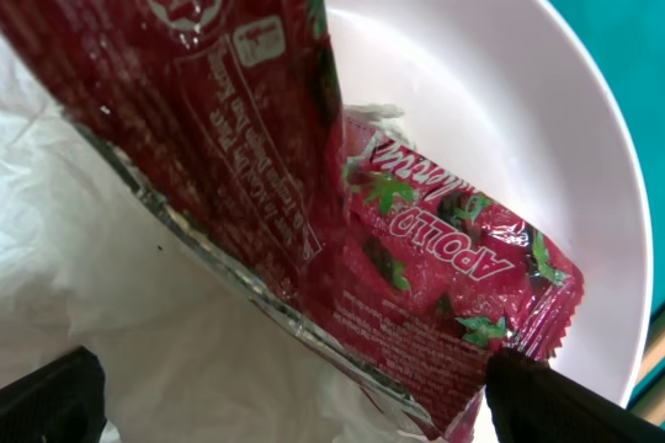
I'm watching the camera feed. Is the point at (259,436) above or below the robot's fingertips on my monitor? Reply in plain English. The point at (259,436) appears below the robot's fingertips in the image.
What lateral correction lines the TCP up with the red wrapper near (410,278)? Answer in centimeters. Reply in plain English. The horizontal offset in the image from the tool tip to the red wrapper near (410,278) is 2.4 cm right.
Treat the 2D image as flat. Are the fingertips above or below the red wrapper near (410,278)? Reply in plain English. The fingertips appear below the red wrapper near (410,278) in the 2D image.
